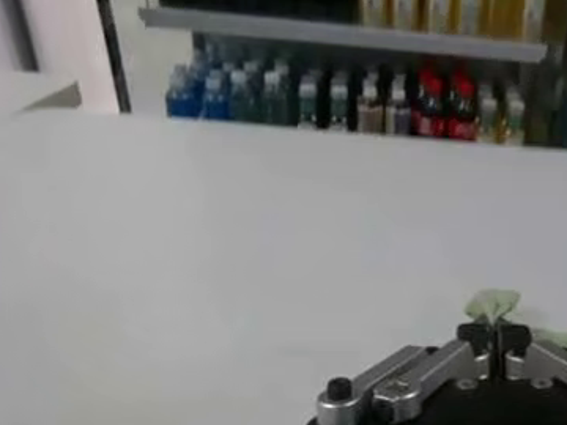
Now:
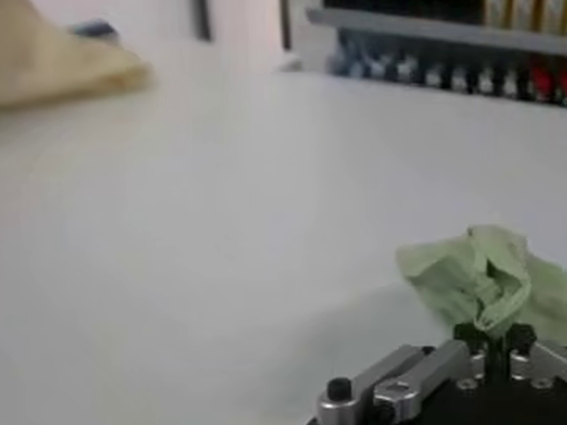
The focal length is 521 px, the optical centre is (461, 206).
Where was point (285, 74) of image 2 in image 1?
[38, 114]
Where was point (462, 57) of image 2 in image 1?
[340, 61]
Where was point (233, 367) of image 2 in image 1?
out of view
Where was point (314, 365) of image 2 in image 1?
out of view
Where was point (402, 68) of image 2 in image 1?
[270, 77]
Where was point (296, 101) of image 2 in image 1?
[40, 162]
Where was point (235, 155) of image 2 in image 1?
out of view
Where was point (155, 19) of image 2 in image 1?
out of view
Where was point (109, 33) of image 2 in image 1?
out of view
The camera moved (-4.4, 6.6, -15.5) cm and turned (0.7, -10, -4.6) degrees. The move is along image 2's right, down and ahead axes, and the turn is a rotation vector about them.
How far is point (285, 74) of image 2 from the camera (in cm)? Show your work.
Match in image 1: (38, 114)
Lens distortion: too large to triangulate
Depth by eye ≈ 61.5 cm
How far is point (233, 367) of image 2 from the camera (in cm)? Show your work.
Match in image 1: out of view, so can't triangulate
Depth by eye ≈ 25.3 cm
